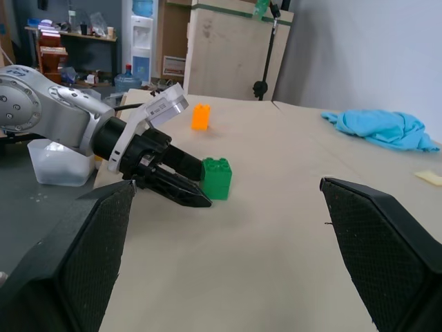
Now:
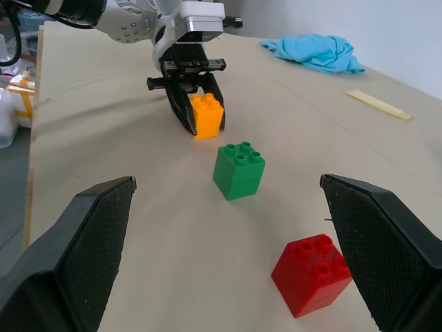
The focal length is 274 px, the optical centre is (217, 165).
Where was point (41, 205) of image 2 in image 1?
hidden
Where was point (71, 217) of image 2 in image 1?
on the gripper
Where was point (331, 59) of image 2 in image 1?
[398, 136]
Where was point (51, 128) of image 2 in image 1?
hidden
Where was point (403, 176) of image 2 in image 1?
out of view
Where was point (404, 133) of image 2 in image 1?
out of view
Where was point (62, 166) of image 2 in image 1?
hidden
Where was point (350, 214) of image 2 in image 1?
on the gripper
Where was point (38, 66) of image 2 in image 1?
hidden
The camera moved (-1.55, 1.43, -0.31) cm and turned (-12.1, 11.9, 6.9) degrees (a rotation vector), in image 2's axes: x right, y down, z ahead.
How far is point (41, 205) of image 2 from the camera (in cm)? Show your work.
Match in image 1: hidden, so can't triangulate
Depth by eye ≈ 20.6 cm
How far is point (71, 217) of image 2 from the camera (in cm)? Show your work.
Match in image 1: it moves with the camera, so can't triangulate
Depth by eye ≈ 6.7 cm
